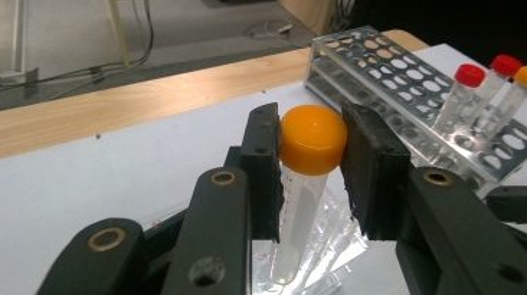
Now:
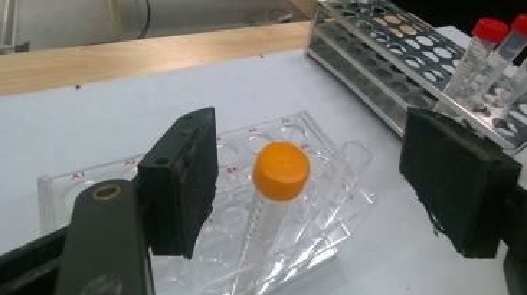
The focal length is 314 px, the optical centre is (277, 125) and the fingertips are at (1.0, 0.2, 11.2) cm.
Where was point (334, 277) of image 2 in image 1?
out of view
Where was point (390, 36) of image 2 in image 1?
[382, 71]
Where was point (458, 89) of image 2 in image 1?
[446, 124]
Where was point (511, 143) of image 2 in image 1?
[494, 176]
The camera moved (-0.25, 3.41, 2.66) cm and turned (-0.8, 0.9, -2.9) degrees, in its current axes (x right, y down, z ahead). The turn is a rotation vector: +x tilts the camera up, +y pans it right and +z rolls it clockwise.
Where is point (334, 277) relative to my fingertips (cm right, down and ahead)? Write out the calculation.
Same point in image 1: out of view, so can't triangulate
Estimated depth ≈ 21.1 cm
Right of the camera = (x - centre x) · depth / focal length = (334 - 277) · 21.1 / 314 = 3.8 cm
Down from the camera = (y - centre y) · depth / focal length = (277 - 125) · 21.1 / 314 = 10.2 cm
Offset = (right, down, depth) - fingertips = (3.8, 10.2, 21.1) - (1.0, 0.2, 11.2) = (2.8, 10.0, 9.9) cm
Between the fingers? no
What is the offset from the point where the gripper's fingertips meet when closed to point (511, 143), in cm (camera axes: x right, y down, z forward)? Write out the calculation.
Same point in image 1: (494, 176)
Lens distortion: small
Without the rotation = (494, 176) rotated by (0.8, -0.9, 2.9) degrees = (484, 182)
Parallax in y = 182 - 143 = 39 px
Pixels from centre = 182 - 125 = 57 px
Depth = (focal length · move down - pixels from centre · move ahead) / parallax = (314 · 3.41 - 57 · 2.66) / 39 = (1070.74 - 151.62) / 39 = 919.12 / 39 = 23.6 cm
Right of the camera ≈ 17.9 cm
Down from the camera ≈ 1.4 cm
Offset = (right, down, depth) - fingertips = (17.9, 1.4, 23.6) - (1.0, 0.2, 11.2) = (16.9, 1.2, 12.4) cm
Between the fingers? no
